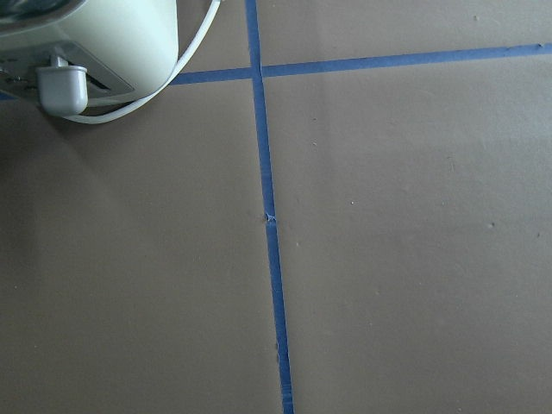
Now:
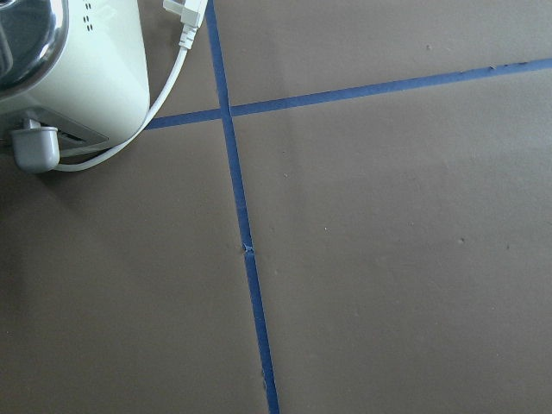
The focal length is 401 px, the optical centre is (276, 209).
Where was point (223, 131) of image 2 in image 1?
[253, 92]
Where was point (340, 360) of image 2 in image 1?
[356, 337]
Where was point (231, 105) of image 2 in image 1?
[262, 65]
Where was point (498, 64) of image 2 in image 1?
[547, 42]
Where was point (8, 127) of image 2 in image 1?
[33, 64]
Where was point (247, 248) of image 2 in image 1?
[270, 218]
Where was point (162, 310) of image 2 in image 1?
[177, 275]
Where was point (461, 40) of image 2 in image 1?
[510, 13]
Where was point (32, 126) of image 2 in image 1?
[60, 64]
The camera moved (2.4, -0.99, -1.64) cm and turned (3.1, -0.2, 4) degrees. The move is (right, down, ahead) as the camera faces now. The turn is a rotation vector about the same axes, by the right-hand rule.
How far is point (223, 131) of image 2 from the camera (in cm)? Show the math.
In image 1: (253, 92)
Lens distortion: small
Without the rotation = (253, 92) rotated by (-3.1, 0.2, -4) degrees = (247, 117)
Shift in x = 247 − 223 = 24 px
Pixels from centre = 247 − 276 = -29 px
Depth = (focal length × move right − pixels from centre × move ahead) ÷ shift = (401 × 2.4 − (-29) × (-1.64)) ÷ 24 = (962.4 − 47.56) ÷ 24 = 914.84 ÷ 24 = 38.1 cm
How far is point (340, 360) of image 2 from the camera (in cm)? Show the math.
In image 1: (356, 337)
Lens distortion: small
Without the rotation = (356, 337) rotated by (-3.1, 0.2, -4) degrees = (369, 355)
Shift in x = 369 − 340 = 29 px
Pixels from centre = 369 − 276 = 93 px
Depth = (focal length × move right − pixels from centre × move ahead) ÷ shift = (401 × 2.4 − 93 × (-1.64)) ÷ 29 = (962.4 − (-152.52)) ÷ 29 = 1114.92 ÷ 29 = 38.4 cm
